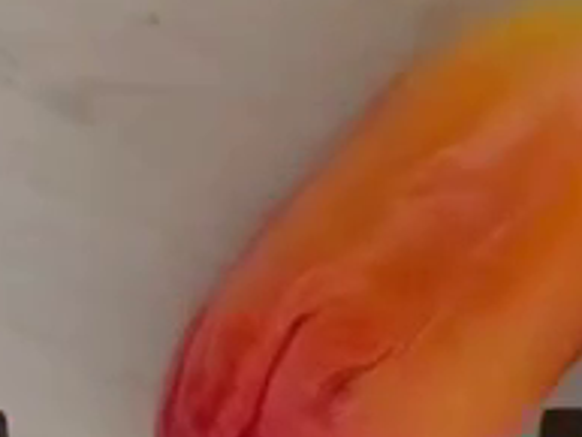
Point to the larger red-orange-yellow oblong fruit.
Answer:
(432, 278)
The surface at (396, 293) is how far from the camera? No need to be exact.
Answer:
154 mm
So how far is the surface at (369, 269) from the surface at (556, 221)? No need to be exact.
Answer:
29 mm
